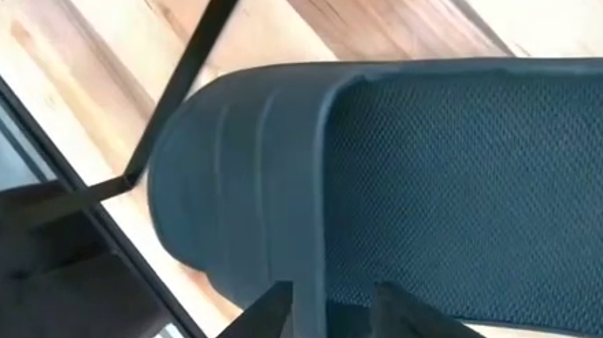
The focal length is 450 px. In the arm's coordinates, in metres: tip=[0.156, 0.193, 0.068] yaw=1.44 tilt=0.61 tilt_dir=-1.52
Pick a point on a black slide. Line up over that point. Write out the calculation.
Black slide: at (507, 193)
Going straight down, the gripper lands at: (424, 213)
Gap right in the image ~ 0.024 m
Gap up in the image ~ 0.010 m
Image right, in the arm's axes = (cos(yaw), sin(yaw)) = (cos(1.44), sin(1.44)) = (0.130, 0.991)
Image up, in the arm's axes = (-sin(yaw), cos(yaw)) = (-0.991, 0.130)
Move = gap right * image right + gap up * image up = 0.024 * (0.130, 0.991) + 0.010 * (-0.991, 0.130) = (-0.007, 0.025) m
Target = tip + move = (0.156, 0.193) + (-0.007, 0.025) = (0.149, 0.218) m
Length of the move = sqrt((-0.007)**2 + 0.025**2) = 0.026 m
Lined up before moving (within 0.02 m)? 0.026 >= 0.02, so no
